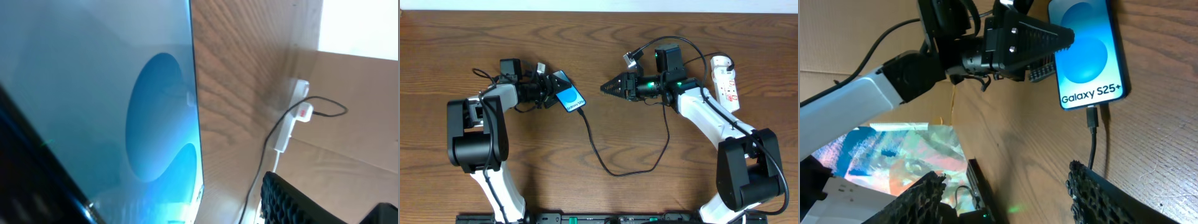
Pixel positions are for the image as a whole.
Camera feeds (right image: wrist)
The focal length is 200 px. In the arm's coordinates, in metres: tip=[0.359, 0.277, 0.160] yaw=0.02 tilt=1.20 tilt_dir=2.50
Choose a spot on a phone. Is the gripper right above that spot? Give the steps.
Phone: at (1087, 56)
Going straight down, the gripper lands at: (1179, 169)
Error right in the image ≈ -0.066 m
Error up in the image ≈ 0.126 m
Image right, in the arm's axes = (cos(yaw), sin(yaw)) = (cos(0.02), sin(0.02)) = (1.000, 0.020)
Image up, in the arm's axes = (-sin(yaw), cos(yaw)) = (-0.020, 1.000)
Move = error right × image right + error up × image up = -0.066 × (1.000, 0.020) + 0.126 × (-0.020, 1.000) = (-0.069, 0.125) m
New position = tip + move = (0.359, 0.277) + (-0.069, 0.125) = (0.290, 0.402) m
Length of the move = √((-0.069)² + 0.125²) = 0.143 m
Lined up (within 0.02 m)? 0.143 ≥ 0.02, so no
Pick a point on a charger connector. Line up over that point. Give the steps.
Charger connector: at (1092, 118)
Going straight down, the gripper lands at: (1179, 169)
Error right in the image ≈ -0.072 m
Error up in the image ≈ 0.051 m
Image right, in the arm's axes = (cos(yaw), sin(yaw)) = (cos(0.02), sin(0.02)) = (1.000, 0.020)
Image up, in the arm's axes = (-sin(yaw), cos(yaw)) = (-0.020, 1.000)
Move = error right × image right + error up × image up = -0.072 × (1.000, 0.020) + 0.051 × (-0.020, 1.000) = (-0.073, 0.050) m
New position = tip + move = (0.359, 0.277) + (-0.073, 0.050) = (0.286, 0.327) m
Length of the move = √((-0.073)² + 0.050²) = 0.088 m
Already lined up (within 0.02 m)? 0.088 ≥ 0.02, so no
